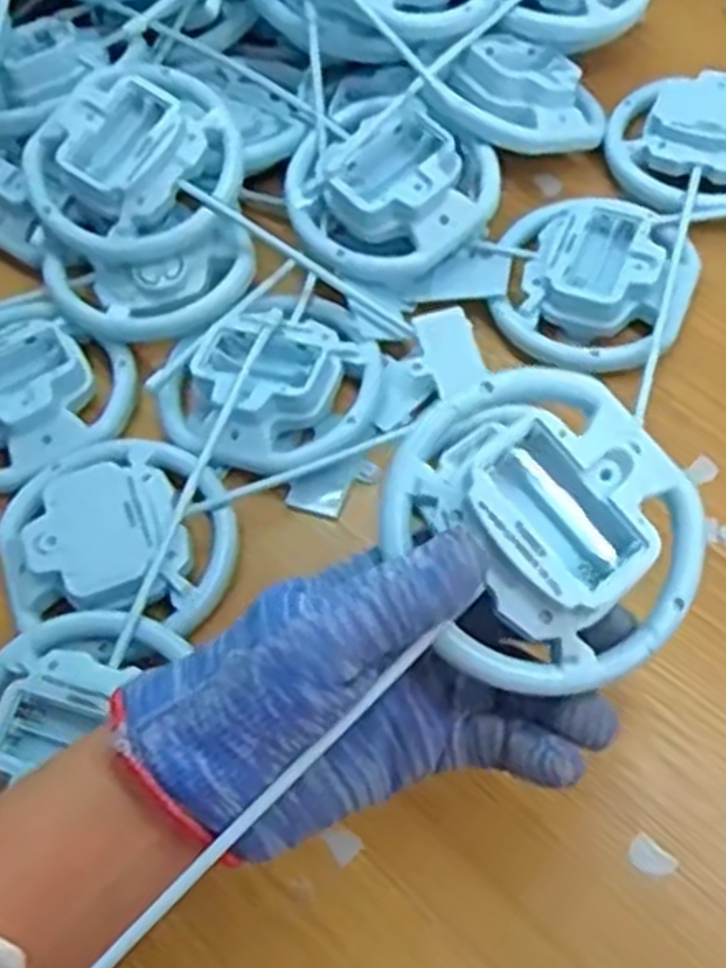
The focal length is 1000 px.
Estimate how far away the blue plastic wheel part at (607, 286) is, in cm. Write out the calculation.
Opposite edges: (487, 305), (690, 305)
True size ≈ 9.8 cm
Size in the image = 690 - 487 = 203 px
Depth = focal length * true size / size in the image = 1000 * 9.8 / 203 = 48.3 cm
